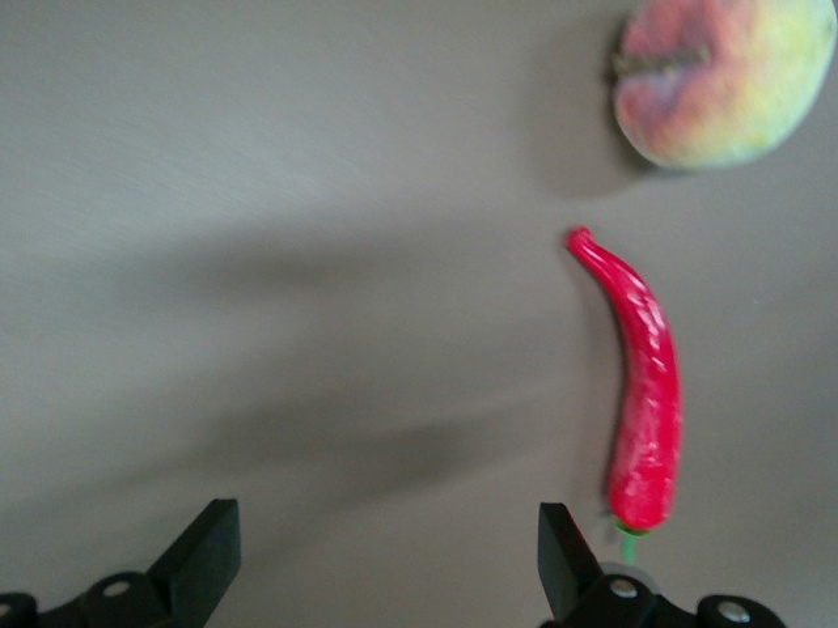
how far left right up down to get on the peach at (724, 79)
Roughly is fine.
right by 12 cm and up by 15 cm
Could you work out how far sideways the hand has to go to line up with the chili at (644, 393)? Roughly is fine.
right by 12 cm
Seen from my wrist camera, is the chili at (644, 393) above or below my line, and how far? Roughly is fine.
up by 2 cm
How far ahead of the fingertips, along the approach axis, is the peach at (724, 79)? Roughly is fine.
approximately 3 cm
how far do I still have to push forward to be even with the chili at (644, 393)
Roughly is fine.
approximately 9 cm
